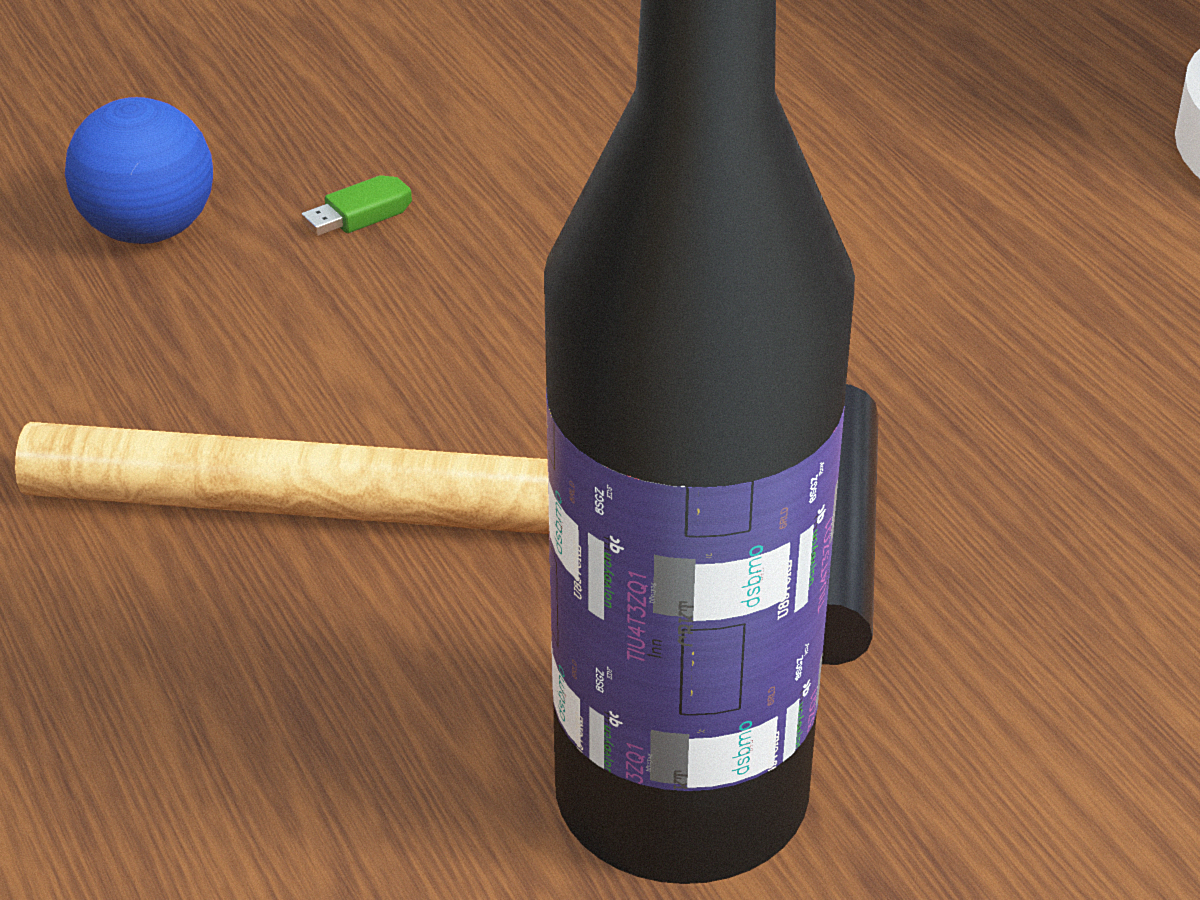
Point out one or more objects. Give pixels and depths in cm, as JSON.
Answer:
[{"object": "plug", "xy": [359, 205], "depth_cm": 87.8}]

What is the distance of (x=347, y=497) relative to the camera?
0.734 meters

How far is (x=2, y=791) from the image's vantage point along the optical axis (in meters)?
0.658

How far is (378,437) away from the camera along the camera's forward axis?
0.784 metres

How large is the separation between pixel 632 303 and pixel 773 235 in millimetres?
36

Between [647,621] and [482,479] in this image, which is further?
[482,479]

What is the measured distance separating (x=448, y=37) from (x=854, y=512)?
0.383 m

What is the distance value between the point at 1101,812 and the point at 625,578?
184 millimetres

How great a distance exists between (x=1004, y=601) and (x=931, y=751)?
0.237 feet

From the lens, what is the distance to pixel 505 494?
28.68 inches

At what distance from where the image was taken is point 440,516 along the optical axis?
73.4 cm

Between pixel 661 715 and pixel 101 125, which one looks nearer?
pixel 661 715

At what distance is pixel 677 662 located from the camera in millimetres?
574

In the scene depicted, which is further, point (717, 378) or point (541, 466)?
point (541, 466)

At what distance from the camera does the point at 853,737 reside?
26.54 inches

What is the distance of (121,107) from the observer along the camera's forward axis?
2.779 feet

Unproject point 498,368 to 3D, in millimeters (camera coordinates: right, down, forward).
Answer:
(-37, -30, 814)

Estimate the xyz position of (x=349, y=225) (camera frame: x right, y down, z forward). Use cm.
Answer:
(-9.9, -8.9, 87.7)
